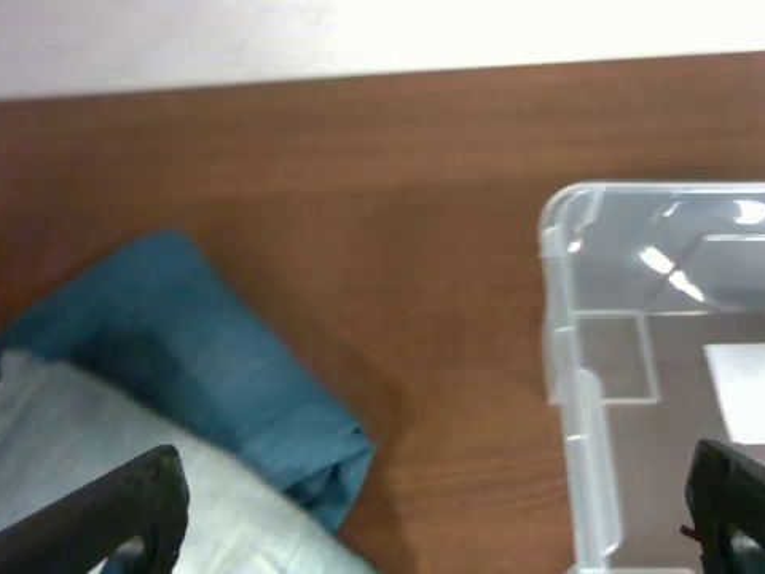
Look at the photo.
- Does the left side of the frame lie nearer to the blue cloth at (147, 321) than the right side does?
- Yes
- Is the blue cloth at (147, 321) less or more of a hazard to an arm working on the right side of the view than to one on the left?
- Less
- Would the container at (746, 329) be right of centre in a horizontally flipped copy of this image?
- No
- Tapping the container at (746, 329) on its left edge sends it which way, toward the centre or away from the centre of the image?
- Away from the centre
